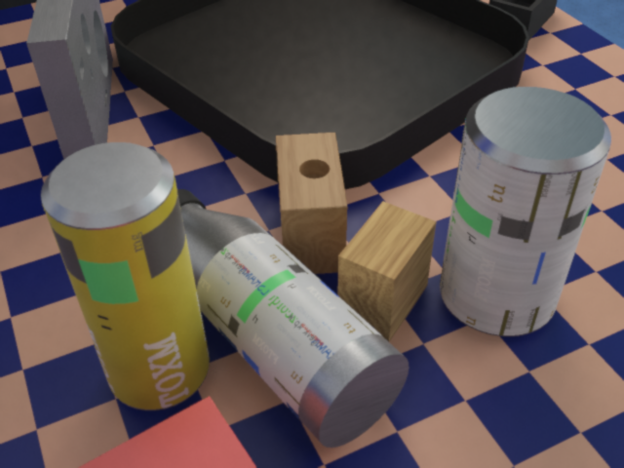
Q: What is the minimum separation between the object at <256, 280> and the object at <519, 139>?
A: 5.8 cm
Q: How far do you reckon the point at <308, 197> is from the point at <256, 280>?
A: 6.9 cm
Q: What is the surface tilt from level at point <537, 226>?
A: 90°
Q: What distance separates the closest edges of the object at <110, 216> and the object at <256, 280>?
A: 0.4 cm
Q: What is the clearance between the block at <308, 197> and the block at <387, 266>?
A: 1.4 cm
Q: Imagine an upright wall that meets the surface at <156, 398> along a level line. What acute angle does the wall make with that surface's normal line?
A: 90°
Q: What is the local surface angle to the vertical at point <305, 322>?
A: 79°
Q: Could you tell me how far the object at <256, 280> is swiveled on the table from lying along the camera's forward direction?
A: 38°
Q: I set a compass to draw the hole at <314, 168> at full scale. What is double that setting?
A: 1.8 cm
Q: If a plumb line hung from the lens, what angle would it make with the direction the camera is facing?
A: 46°
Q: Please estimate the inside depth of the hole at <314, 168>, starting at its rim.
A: 1.2 cm
